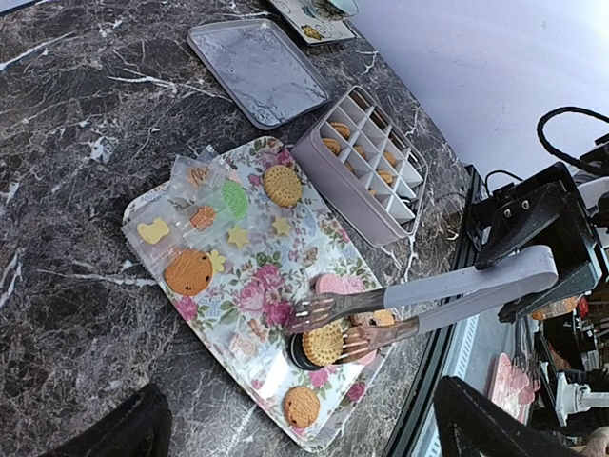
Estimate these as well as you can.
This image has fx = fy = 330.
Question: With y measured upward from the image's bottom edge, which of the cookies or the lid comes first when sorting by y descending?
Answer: The lid

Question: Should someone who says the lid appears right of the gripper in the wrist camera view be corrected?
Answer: Yes

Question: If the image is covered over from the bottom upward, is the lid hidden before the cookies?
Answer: No

